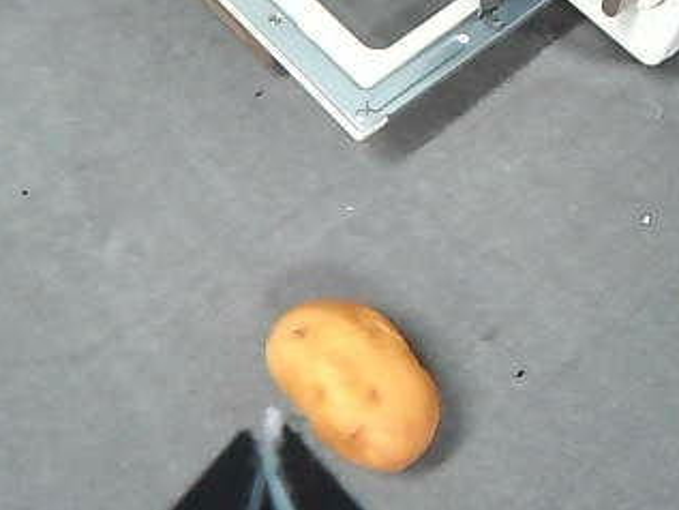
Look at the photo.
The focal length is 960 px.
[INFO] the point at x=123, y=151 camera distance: 0.536 metres.
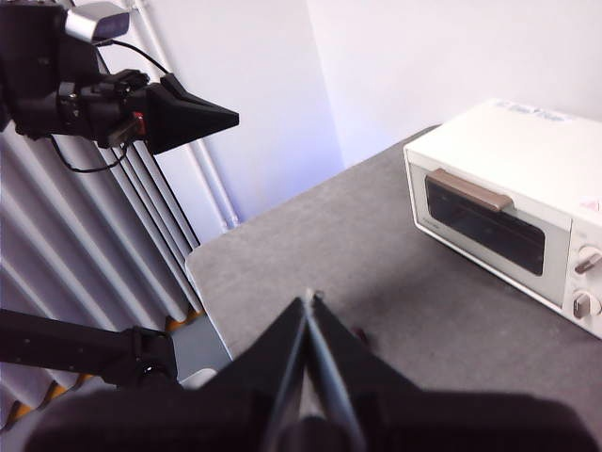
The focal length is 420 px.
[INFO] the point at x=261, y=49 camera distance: 1.422 metres.
